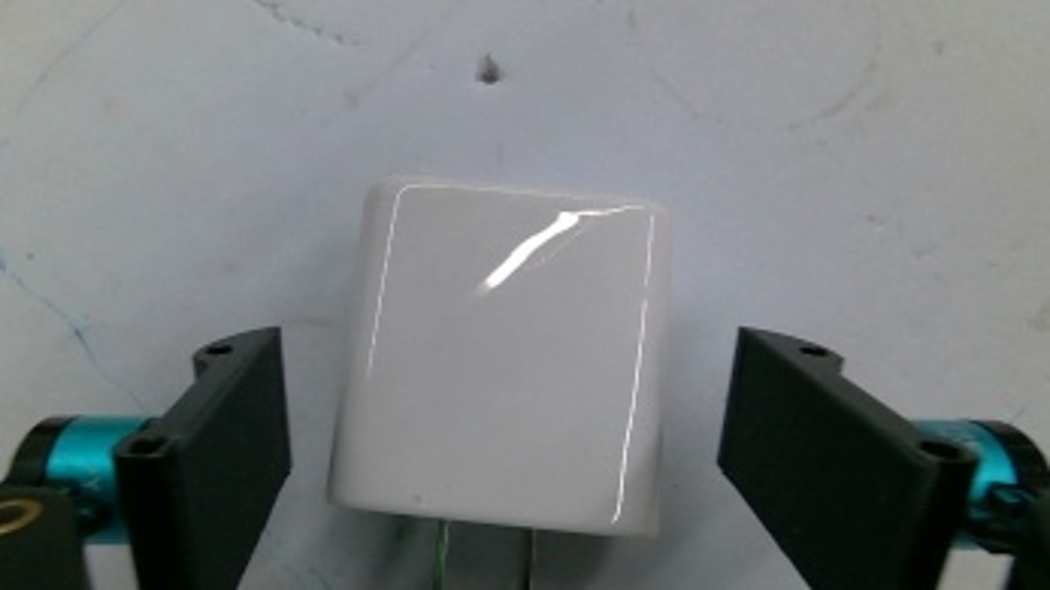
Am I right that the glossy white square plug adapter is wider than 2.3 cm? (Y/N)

Y

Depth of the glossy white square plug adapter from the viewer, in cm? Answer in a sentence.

The glossy white square plug adapter appears at a camera distance of 9.3 cm.

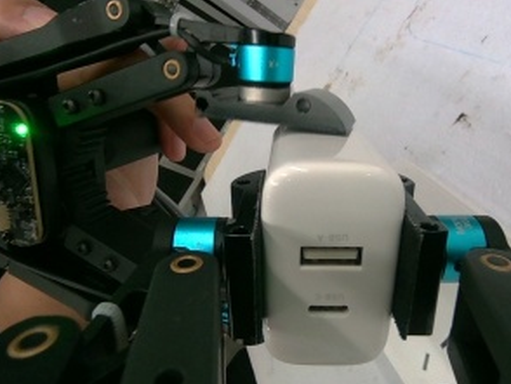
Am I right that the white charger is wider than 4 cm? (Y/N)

N

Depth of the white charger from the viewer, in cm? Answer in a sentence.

The white charger appears at a camera distance of 7.9 cm.

